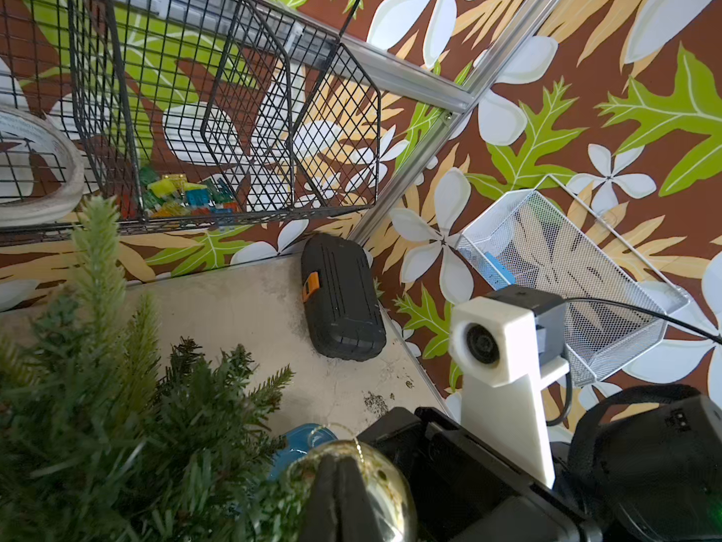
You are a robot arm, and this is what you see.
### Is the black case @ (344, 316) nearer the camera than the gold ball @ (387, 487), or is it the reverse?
the gold ball

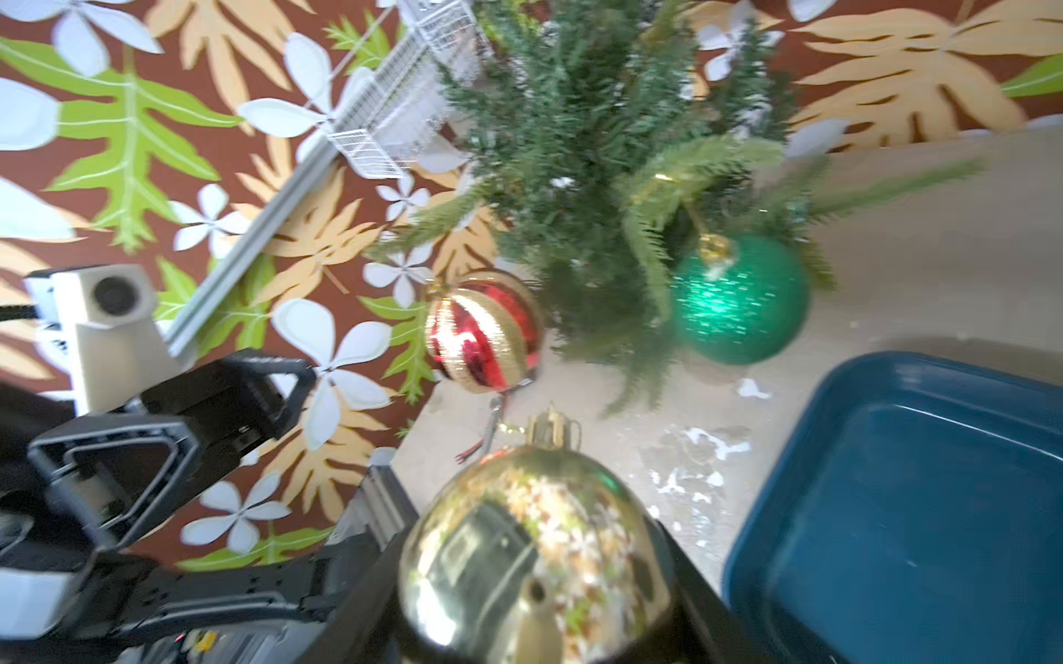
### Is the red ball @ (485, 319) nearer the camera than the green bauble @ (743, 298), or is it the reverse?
the green bauble

